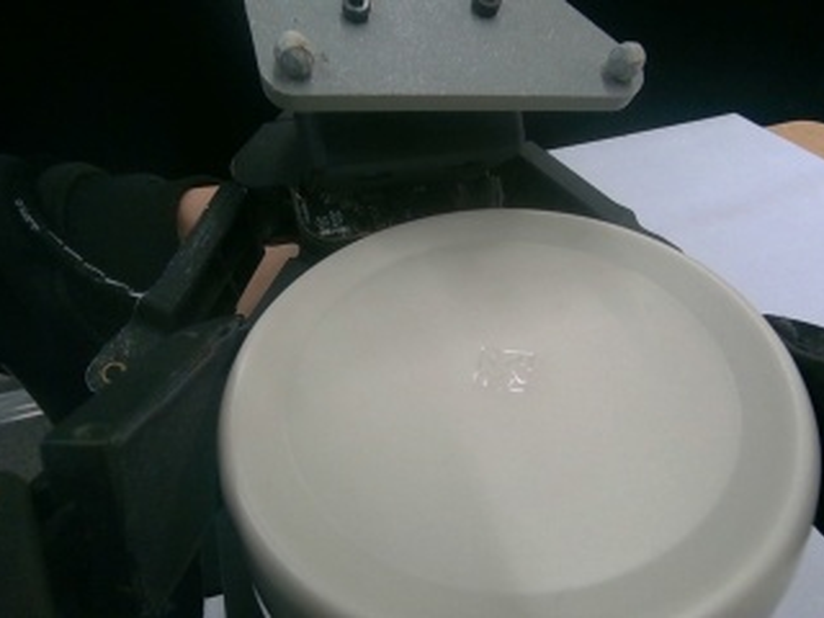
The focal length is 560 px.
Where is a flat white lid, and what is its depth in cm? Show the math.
Pixel: (521, 413)
Edge pixels: (222, 413), (812, 413)
Apparent span = 812 − 222 = 590 px
Actual span ≈ 7.5 cm
Distance from the camera = focal length × actual span / apparent span = 560 × 7.5 / 590 = 7.1 cm
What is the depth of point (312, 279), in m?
0.087
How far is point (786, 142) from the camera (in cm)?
50.4
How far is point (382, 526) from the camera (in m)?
0.062
